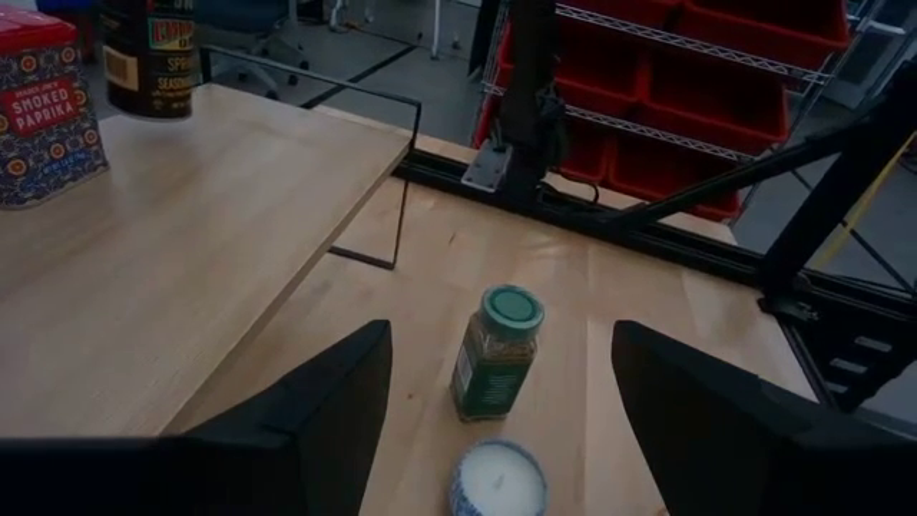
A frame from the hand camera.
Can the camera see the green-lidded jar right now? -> yes
